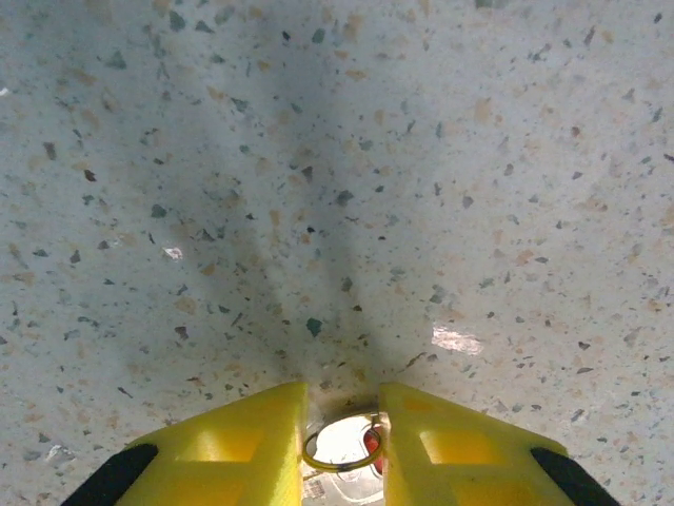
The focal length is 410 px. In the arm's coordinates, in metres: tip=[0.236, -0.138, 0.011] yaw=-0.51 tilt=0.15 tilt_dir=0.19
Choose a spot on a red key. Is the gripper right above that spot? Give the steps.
Red key: at (371, 441)
Going straight down, the gripper lands at: (341, 395)
Offset right in the picture: about 0.007 m
Offset up in the picture: about -0.013 m
Picture right, in the arm's axes = (cos(yaw), sin(yaw)) = (cos(-0.51), sin(-0.51)) = (0.873, -0.488)
Picture up, in the arm's axes = (-sin(yaw), cos(yaw)) = (0.488, 0.873)
Move = offset right * picture right + offset up * picture up = 0.007 * (0.873, -0.488) + (-0.013) * (0.488, 0.873) = (0.000, -0.015) m
New position = tip + move = (0.236, -0.138) + (0.000, -0.015) = (0.236, -0.153) m
Distance to move = sqrt(0.000^2 + (-0.015)^2) = 0.015 m
Lined up (within 0.02 m)? 0.015 < 0.02, so yes
